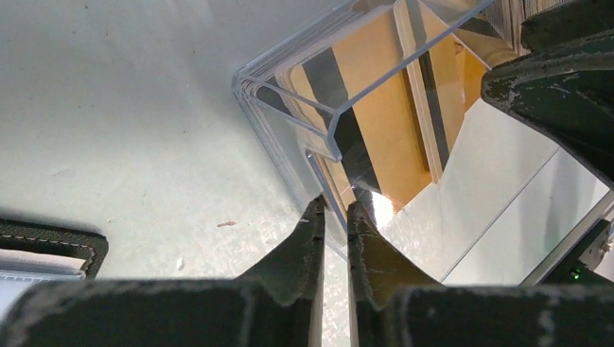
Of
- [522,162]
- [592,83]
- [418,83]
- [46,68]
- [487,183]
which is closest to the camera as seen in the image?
[592,83]

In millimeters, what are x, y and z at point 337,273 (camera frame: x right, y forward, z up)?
(17, 218, -53)

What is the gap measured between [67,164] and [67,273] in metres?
0.035

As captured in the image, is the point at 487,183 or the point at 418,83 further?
the point at 487,183

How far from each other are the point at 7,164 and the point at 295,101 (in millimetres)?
84

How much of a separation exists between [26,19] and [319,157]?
9.4 cm

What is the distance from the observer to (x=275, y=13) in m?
0.147

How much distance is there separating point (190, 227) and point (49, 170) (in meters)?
0.051

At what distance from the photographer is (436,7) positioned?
0.521 ft

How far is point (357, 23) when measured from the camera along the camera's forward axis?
150mm

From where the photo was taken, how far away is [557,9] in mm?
118

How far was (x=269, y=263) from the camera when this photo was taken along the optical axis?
9.1 centimetres

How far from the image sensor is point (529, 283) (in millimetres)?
383

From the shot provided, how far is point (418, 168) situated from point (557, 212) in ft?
0.901

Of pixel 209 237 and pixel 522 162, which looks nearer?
pixel 209 237

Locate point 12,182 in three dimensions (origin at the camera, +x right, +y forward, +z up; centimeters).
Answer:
(-8.3, 12.3, -0.2)

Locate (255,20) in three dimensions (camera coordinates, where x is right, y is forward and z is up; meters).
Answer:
(-0.018, 0.144, 0.054)

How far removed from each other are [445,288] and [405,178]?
0.148 metres

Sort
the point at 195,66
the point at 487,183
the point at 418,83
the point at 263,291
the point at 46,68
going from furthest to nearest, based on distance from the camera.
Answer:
1. the point at 487,183
2. the point at 418,83
3. the point at 195,66
4. the point at 46,68
5. the point at 263,291

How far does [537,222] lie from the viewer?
354mm

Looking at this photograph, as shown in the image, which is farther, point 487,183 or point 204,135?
point 487,183

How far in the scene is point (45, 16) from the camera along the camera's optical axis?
11.2cm

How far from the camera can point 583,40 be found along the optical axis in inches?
3.86
